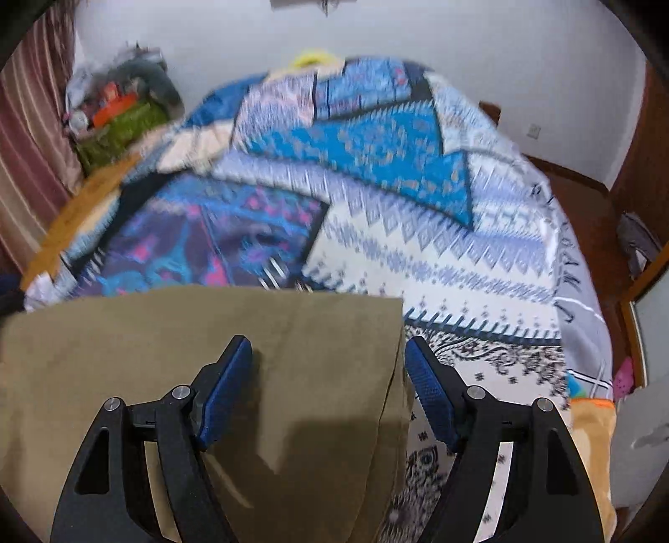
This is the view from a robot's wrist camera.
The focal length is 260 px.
- I'm trying to tell which is farther from the camera, the spot at (384, 432) or the spot at (409, 142). Use a full sentence.
- Between the spot at (384, 432) and the spot at (409, 142), the one lying at greater depth is the spot at (409, 142).
- what depth is the spot at (445, 95) at
Tell me briefly.
- Measured from the camera, the spot at (445, 95) is 318mm away.
- Which is the more distant of the spot at (264, 161) and the spot at (272, 465)? Use a full sentence.
- In this photo, of the spot at (264, 161) and the spot at (272, 465), the more distant one is the spot at (264, 161).
